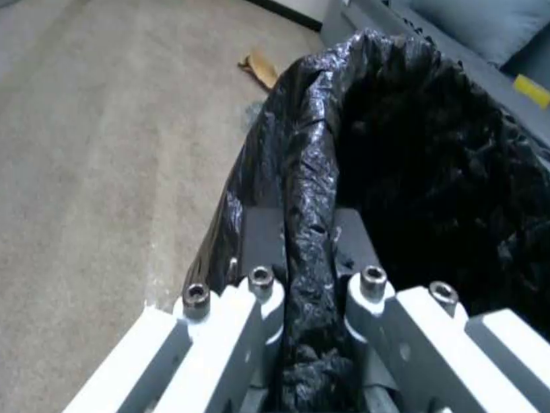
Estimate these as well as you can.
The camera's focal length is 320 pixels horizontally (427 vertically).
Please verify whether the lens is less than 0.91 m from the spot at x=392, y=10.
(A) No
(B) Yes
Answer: (A) No
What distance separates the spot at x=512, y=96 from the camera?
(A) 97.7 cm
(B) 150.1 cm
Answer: (A) 97.7 cm
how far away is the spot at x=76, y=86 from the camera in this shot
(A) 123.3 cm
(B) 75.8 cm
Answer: (B) 75.8 cm
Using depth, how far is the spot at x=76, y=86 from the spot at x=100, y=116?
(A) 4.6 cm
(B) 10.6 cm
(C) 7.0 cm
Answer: (B) 10.6 cm
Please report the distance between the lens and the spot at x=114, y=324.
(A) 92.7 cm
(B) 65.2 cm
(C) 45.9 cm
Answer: (C) 45.9 cm
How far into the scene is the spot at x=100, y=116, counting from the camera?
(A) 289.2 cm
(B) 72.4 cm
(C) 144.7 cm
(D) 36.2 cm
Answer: (B) 72.4 cm
